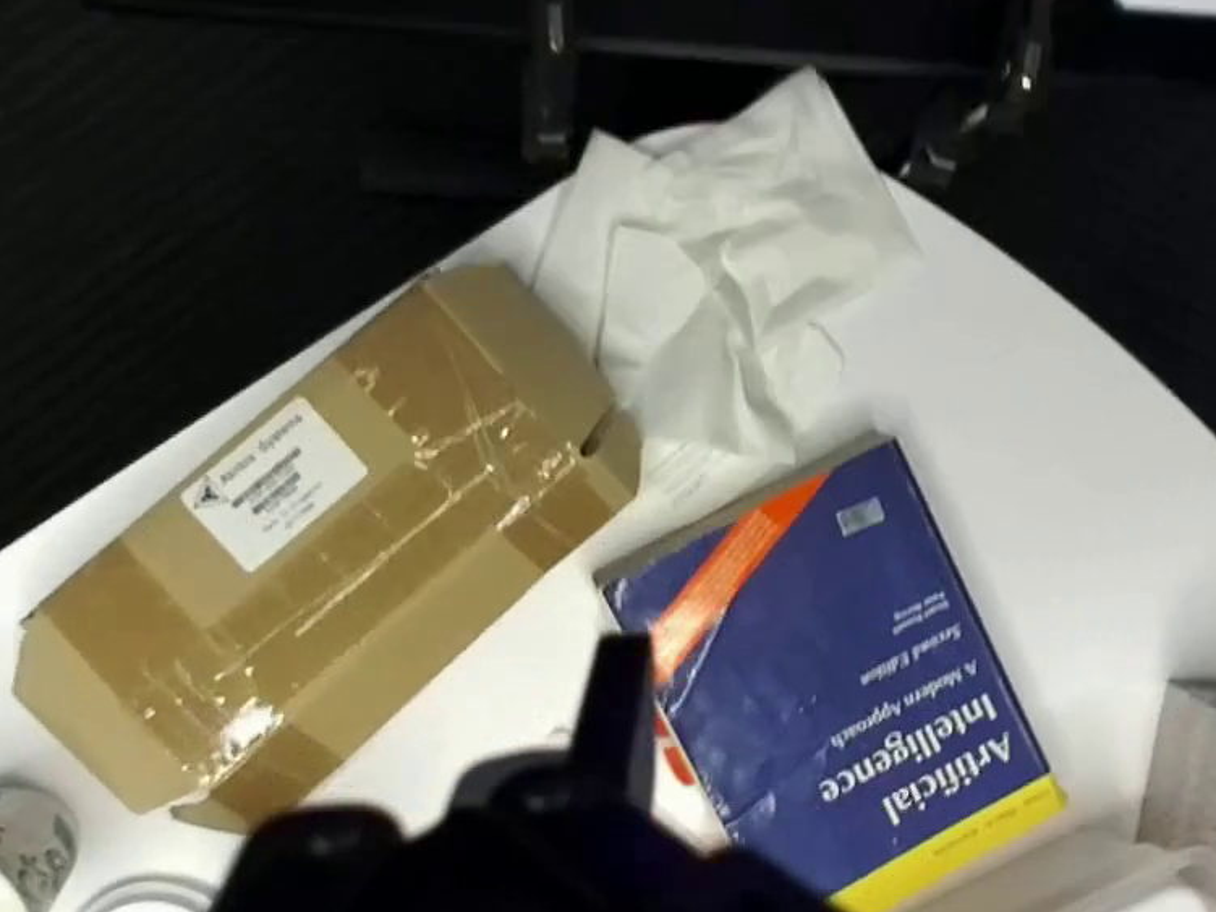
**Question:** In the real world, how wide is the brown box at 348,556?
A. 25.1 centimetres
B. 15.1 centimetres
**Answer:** B

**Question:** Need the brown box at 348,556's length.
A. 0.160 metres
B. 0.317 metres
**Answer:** B

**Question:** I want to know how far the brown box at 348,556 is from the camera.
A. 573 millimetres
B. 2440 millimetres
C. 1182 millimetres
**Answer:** A

